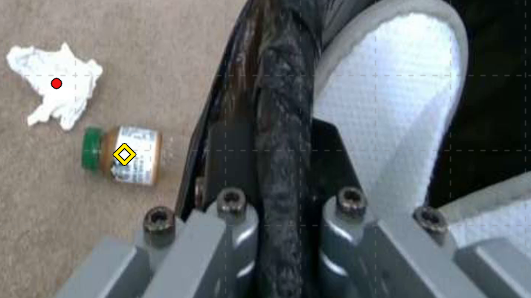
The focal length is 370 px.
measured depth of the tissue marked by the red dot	0.48 metres
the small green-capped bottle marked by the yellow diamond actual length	0.09 metres
